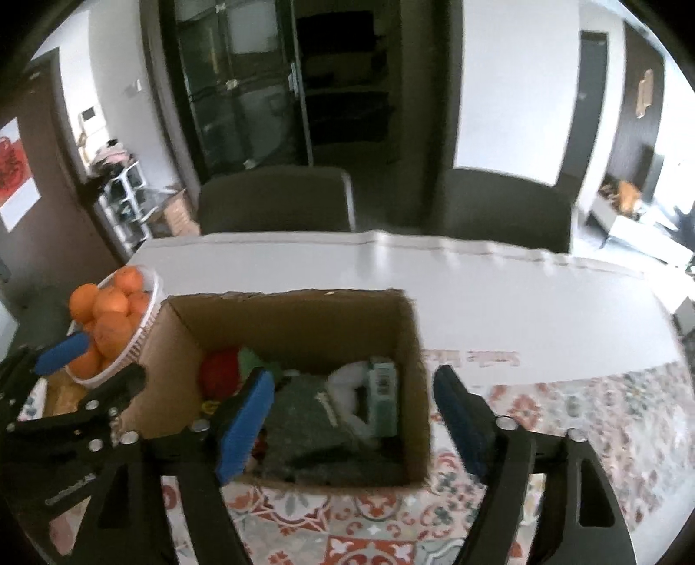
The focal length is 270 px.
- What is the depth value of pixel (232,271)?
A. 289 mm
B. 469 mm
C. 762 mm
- B. 469 mm
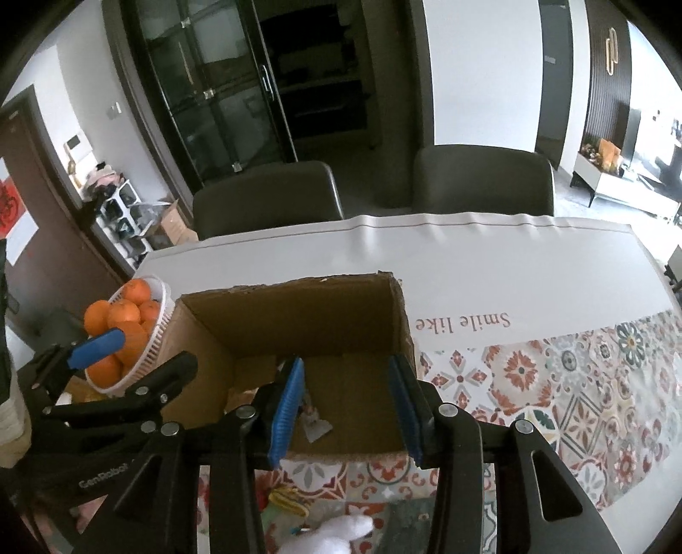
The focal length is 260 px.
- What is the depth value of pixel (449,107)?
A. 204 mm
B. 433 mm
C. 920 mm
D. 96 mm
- C. 920 mm
